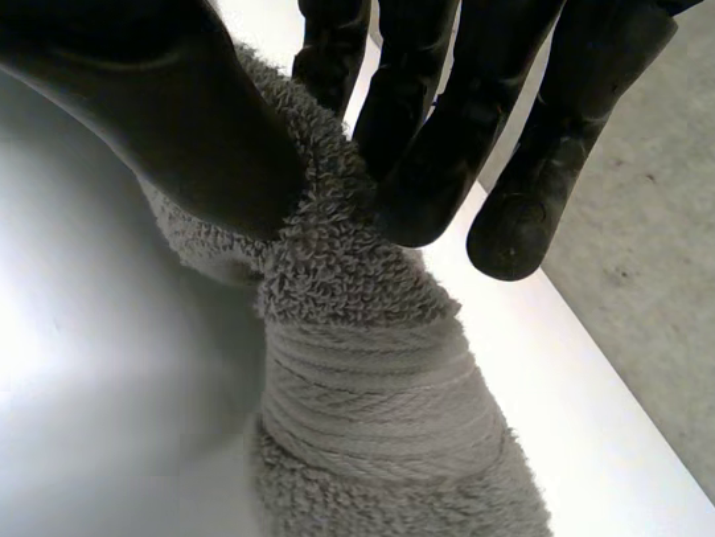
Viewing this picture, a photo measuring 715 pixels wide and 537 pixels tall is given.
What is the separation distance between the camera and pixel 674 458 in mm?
607

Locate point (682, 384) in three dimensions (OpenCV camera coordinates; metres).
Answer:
(0.377, 0.134, 0.605)

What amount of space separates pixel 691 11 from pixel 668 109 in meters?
0.103

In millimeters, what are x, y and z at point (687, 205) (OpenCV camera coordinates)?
(372, -71, 592)

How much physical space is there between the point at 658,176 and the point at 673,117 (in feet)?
0.219

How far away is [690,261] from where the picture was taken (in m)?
0.594

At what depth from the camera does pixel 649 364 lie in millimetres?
626

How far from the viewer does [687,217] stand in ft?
1.946

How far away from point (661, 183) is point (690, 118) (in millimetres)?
74

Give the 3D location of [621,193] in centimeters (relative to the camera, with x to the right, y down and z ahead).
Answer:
(31.8, -9.0, 63.4)

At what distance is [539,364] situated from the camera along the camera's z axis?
0.561 metres

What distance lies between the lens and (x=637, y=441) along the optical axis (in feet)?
1.935

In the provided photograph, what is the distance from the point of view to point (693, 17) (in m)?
0.581

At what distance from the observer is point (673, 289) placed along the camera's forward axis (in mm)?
606

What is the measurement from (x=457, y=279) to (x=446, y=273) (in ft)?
0.054

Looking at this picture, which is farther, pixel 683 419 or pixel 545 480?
pixel 683 419

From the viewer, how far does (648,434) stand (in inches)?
23.90

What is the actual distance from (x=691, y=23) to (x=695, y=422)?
447mm

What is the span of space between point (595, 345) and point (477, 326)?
206 mm

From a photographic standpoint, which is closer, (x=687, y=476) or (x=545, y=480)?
(x=545, y=480)
